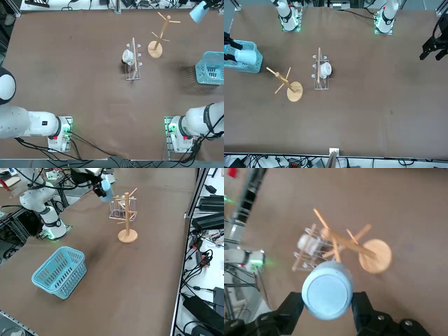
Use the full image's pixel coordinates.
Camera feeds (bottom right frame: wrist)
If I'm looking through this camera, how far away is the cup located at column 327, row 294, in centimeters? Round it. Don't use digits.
Thirteen centimetres.

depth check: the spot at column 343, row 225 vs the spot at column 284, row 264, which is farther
The spot at column 284, row 264.

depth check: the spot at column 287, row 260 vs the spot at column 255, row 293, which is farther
The spot at column 255, row 293.

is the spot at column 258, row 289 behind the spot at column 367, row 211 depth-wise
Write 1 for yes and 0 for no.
1

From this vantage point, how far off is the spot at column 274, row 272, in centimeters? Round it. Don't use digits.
One hundred six centimetres.

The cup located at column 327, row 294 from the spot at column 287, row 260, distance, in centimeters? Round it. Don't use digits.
Ninety-four centimetres.

